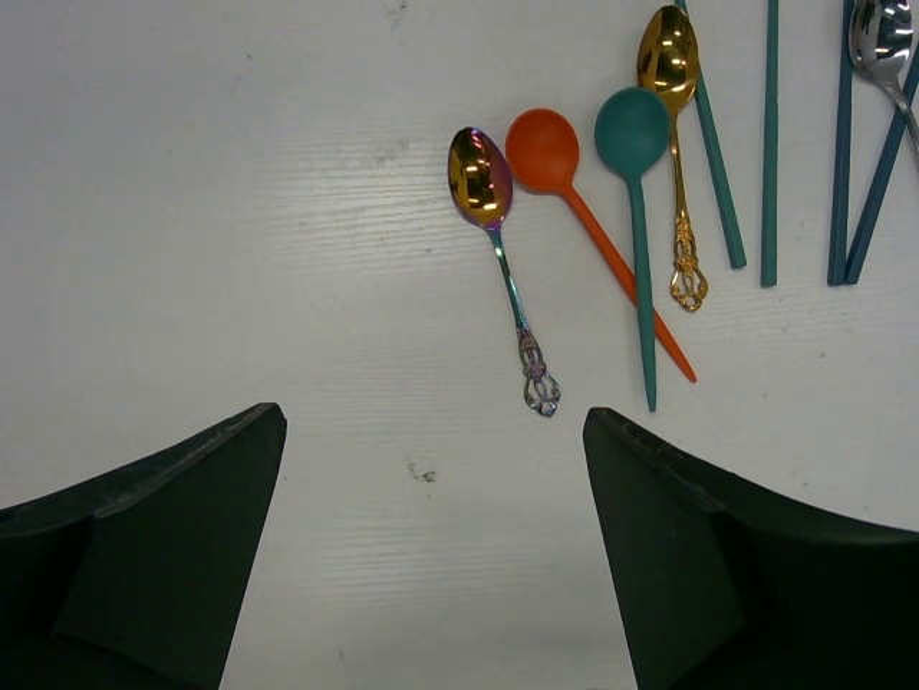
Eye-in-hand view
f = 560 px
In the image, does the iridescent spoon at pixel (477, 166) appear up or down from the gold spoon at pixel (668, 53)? down
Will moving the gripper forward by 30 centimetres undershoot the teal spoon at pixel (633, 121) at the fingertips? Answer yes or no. no
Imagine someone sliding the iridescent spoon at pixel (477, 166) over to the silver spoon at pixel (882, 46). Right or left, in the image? right
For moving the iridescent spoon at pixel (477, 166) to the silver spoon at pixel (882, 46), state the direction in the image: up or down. up
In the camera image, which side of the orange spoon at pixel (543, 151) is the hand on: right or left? left
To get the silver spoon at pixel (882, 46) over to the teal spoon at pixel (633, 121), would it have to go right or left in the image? left
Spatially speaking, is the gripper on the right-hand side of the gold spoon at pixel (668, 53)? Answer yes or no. no
